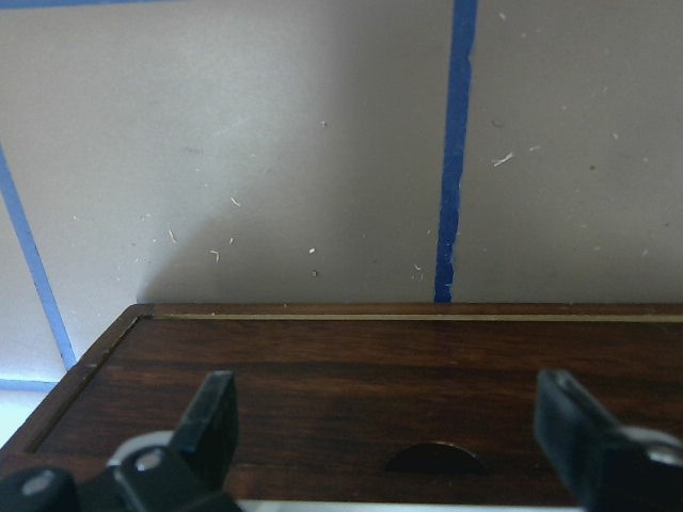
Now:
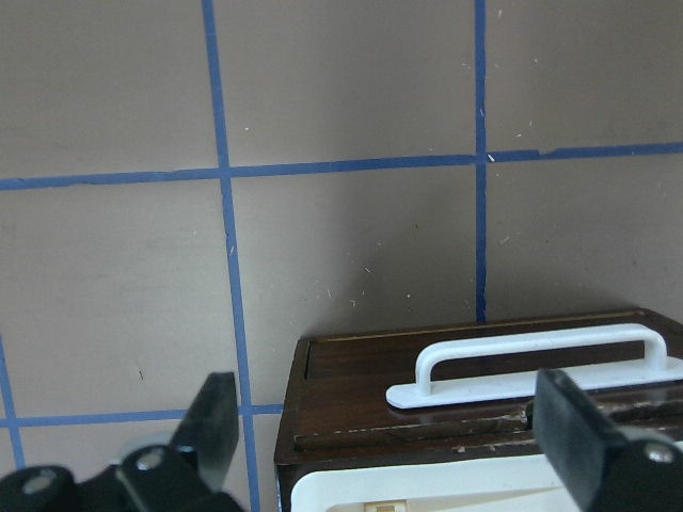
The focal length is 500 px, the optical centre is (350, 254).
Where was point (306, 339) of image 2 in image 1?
[138, 308]
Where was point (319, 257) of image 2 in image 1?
[145, 173]
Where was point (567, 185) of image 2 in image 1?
[658, 42]
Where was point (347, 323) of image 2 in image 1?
[209, 286]
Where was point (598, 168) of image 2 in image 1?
out of view
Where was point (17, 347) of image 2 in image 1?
out of view
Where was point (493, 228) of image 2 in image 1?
[479, 134]
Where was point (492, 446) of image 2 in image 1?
out of view
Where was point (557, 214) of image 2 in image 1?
[623, 110]
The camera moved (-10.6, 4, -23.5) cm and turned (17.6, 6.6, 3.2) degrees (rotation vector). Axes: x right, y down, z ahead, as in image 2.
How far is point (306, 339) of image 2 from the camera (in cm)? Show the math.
In image 1: (138, 308)
Lens distortion: small
Corrected for the turn = (138, 308) rotated by (-17.6, -6.6, -3.2) degrees = (50, 499)
Shift in x = 50 − 306 = -256 px
Pixels from centre = 50 − 350 = -300 px
Depth = (focal length × move right − pixels from centre × move ahead) ÷ shift = (500 × (-10.6) − (-300) × (-23.5)) ÷ (-256) = (-5300 − 7050) ÷ (-256) = -12350 ÷ (-256) = 48.2 cm
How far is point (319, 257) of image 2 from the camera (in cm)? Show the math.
In image 1: (145, 173)
Lens distortion: small
Corrected for the turn = (145, 173) rotated by (-17.6, -6.6, -3.2) degrees = (73, 342)
Shift in x = 73 − 319 = -246 px
Pixels from centre = 73 − 350 = -277 px
Depth = (focal length × move right − pixels from centre × move ahead) ÷ shift = (500 × (-10.6) − (-277) × (-23.5)) ÷ (-246) = (-5300 − 6509.5) ÷ (-246) = -11809.5 ÷ (-246) = 48.0 cm
